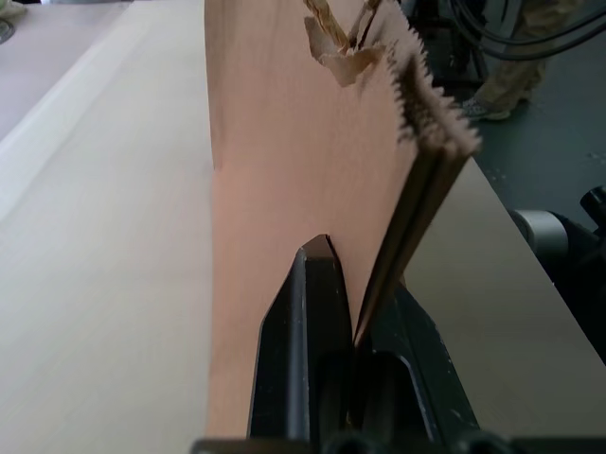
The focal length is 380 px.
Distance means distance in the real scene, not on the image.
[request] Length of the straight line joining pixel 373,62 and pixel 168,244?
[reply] 17.3 centimetres
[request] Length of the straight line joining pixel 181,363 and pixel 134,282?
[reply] 5.5 centimetres
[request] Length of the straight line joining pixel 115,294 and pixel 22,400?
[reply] 5.6 centimetres
